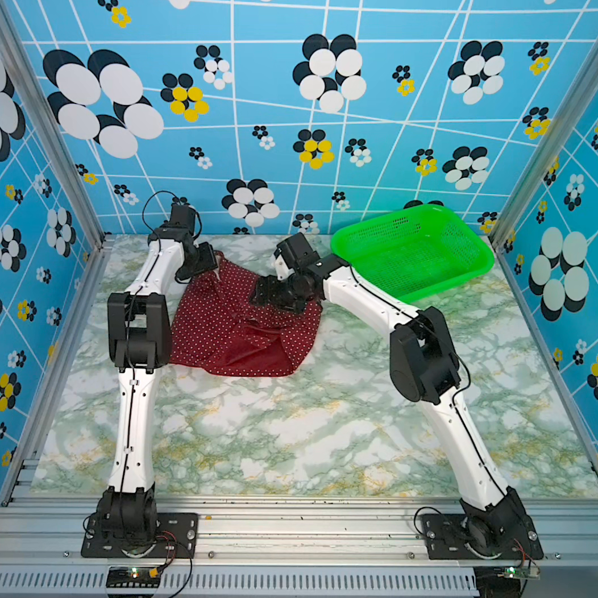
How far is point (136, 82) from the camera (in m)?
0.917
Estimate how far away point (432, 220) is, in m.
1.169
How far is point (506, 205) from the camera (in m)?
1.167
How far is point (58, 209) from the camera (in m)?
1.070
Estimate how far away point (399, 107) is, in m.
0.961
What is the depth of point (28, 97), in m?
0.904
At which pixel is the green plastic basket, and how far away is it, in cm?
(412, 252), 118.6 cm
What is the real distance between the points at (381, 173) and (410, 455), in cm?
69.0
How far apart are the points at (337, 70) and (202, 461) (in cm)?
86.5
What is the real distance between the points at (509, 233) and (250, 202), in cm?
75.2
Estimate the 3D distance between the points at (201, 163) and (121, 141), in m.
0.200
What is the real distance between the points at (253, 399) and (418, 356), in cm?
42.9
